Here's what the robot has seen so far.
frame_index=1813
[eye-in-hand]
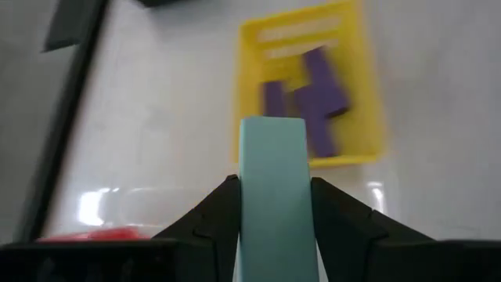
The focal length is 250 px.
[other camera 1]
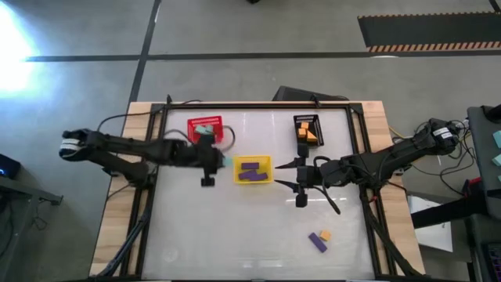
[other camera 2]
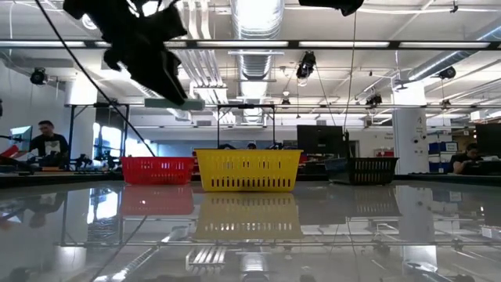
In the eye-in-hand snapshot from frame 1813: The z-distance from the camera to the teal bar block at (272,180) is 4 inches.
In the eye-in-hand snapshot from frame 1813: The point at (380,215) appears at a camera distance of 3 inches.
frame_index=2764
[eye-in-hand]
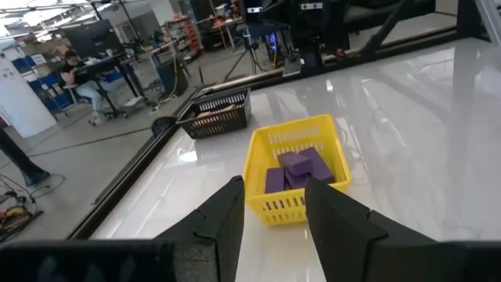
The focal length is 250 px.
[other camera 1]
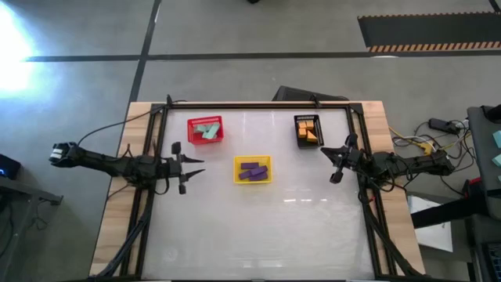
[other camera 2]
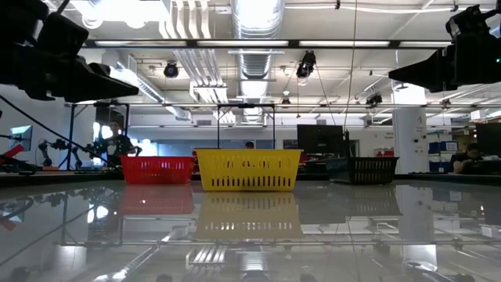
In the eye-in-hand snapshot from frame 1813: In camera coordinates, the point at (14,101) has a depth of 70 inches.
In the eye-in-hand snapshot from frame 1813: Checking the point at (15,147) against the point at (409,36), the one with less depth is the point at (409,36).
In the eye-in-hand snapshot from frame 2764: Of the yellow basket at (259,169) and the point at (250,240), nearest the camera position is the point at (250,240).
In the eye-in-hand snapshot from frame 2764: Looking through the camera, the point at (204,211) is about 3 inches away.
